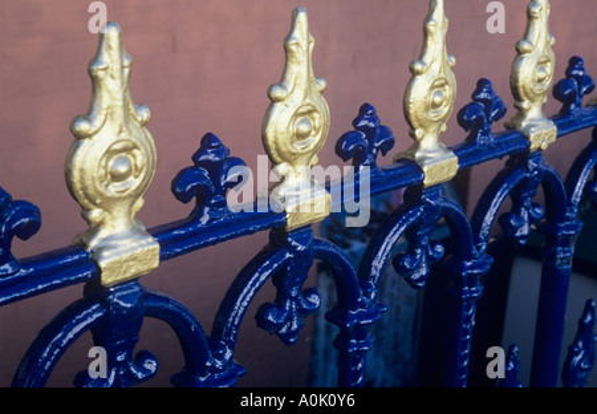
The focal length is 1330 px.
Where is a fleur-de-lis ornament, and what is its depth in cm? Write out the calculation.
Position in the image: (113, 166)
Edge pixels: (108, 25), (118, 280)
Apparent size = √((118 - 108)² + (280 - 25)²) = 255 px
Physical size ≈ 20.0 cm
Depth = focal length × physical size / apparent size = 1330 × 20.0 / 255 = 104.3 cm
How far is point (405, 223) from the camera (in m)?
1.31
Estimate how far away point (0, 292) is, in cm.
100.1
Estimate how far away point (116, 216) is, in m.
1.06
